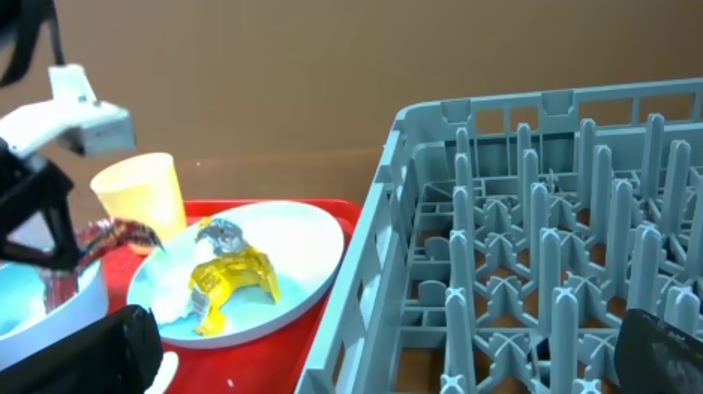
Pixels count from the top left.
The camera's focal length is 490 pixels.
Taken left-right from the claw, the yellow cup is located 22.8 centimetres to the left.
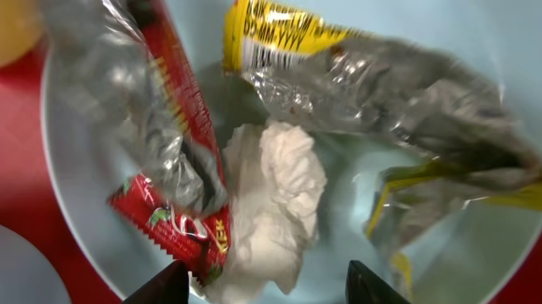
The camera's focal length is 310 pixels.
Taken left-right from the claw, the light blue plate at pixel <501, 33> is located 8.8 centimetres to the right.
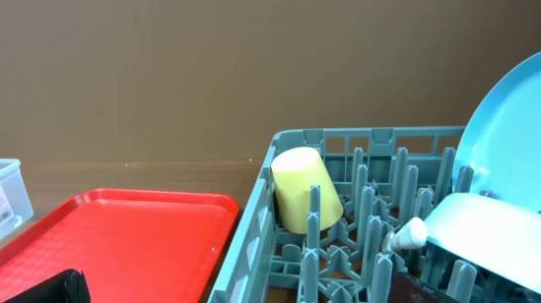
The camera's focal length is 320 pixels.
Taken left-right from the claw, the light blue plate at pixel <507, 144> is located 30.2 centimetres to the right.
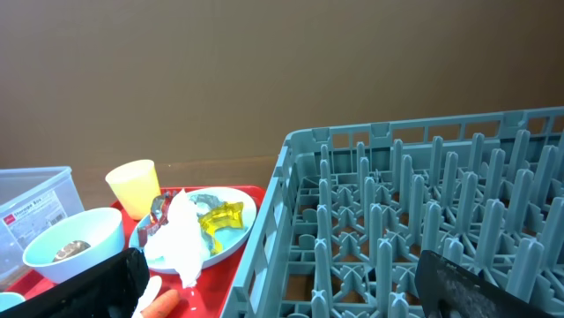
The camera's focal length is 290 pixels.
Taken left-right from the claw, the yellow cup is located 23.0 centimetres to the left.
